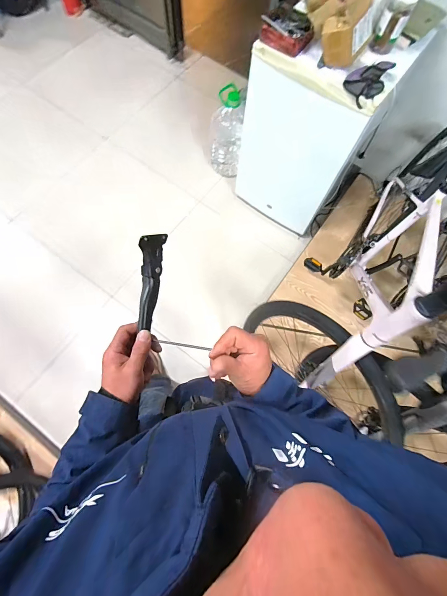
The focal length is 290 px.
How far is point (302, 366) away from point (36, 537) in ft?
3.026

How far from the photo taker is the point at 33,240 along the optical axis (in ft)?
5.506

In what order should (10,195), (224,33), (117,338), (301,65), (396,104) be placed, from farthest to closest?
(224,33), (10,195), (396,104), (301,65), (117,338)

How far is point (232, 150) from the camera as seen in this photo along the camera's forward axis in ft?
5.615

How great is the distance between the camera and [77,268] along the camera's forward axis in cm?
162.0

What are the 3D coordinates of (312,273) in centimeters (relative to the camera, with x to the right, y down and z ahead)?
(46.0, -12.5, 151.2)

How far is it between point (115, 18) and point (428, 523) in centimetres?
293.4

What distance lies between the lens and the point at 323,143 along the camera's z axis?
1.336m

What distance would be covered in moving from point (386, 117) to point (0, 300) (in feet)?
7.221

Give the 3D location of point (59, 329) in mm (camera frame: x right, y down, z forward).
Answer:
(-844, 163, 1506)

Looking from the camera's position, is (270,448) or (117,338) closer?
(270,448)

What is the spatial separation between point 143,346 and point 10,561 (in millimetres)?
272

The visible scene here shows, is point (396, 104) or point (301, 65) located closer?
point (301, 65)

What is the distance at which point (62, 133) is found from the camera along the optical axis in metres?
1.738

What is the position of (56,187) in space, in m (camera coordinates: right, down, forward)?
(-0.977, -0.646, 1.712)

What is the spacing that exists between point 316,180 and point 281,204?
211 millimetres

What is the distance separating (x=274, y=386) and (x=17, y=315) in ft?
5.192

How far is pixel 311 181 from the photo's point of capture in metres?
1.480

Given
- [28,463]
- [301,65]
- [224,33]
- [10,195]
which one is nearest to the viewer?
[301,65]

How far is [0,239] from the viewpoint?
1.693 metres

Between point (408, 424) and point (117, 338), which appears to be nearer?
point (117, 338)

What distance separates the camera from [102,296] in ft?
5.169

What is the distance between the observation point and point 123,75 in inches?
72.45
